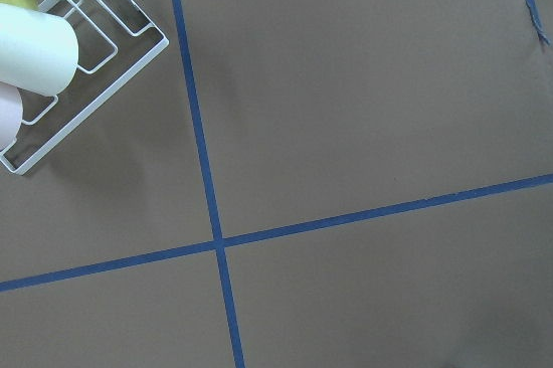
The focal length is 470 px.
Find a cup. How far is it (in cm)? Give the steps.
Pixel: (10, 95)
Edge pixels: (11, 85), (11, 142)
Span in pixels = 142 - 85 = 57 px
Actual span ~ 5.2 cm
Distance from the camera = focal length * actual span / span in pixels = 470 * 5.2 / 57 = 42.9 cm
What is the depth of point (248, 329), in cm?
50.5
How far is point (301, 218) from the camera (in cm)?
51.6
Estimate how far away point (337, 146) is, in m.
0.523
